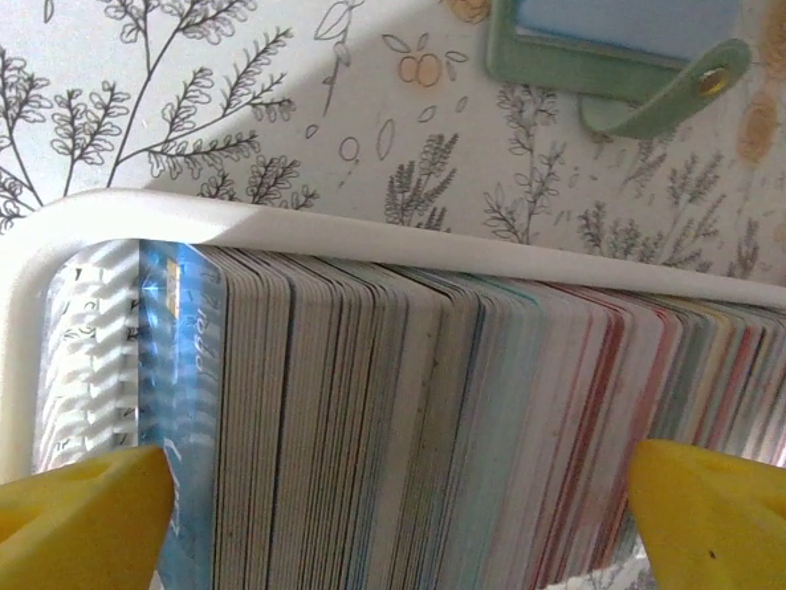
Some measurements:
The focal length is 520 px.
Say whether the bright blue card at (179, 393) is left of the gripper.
yep

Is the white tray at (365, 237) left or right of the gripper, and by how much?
Around 0.3 in left.

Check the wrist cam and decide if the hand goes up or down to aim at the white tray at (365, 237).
Shift up, then it points at the white tray at (365, 237).

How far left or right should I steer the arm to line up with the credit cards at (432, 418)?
0.3 in right, more or less.

